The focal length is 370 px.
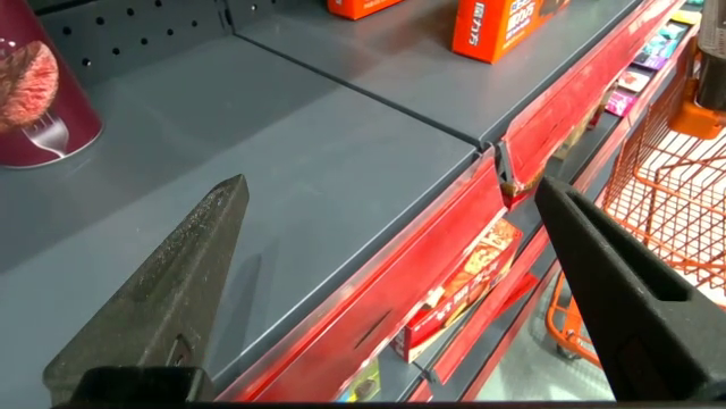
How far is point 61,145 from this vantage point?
0.803 ft

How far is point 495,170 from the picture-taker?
0.793ft

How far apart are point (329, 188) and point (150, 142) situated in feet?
0.459

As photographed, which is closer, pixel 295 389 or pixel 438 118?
pixel 295 389

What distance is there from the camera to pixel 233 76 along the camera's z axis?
320 millimetres

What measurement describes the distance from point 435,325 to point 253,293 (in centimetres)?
41.7

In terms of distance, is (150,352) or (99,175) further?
(99,175)

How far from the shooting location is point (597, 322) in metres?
0.091

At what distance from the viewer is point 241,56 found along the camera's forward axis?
34.7 centimetres

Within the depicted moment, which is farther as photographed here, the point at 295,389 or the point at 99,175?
the point at 99,175

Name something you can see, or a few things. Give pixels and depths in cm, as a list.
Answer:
- grey shelf [339,148]: 24.7 cm

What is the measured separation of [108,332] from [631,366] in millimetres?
109

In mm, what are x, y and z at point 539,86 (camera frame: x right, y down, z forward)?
(137, -95, 286)

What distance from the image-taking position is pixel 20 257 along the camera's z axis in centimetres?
19.6

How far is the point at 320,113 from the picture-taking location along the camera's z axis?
27.6cm

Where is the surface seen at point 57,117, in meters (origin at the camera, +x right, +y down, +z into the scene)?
(-0.197, -0.059, 0.237)

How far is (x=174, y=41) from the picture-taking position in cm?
35.6

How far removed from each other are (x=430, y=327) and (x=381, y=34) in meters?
0.391
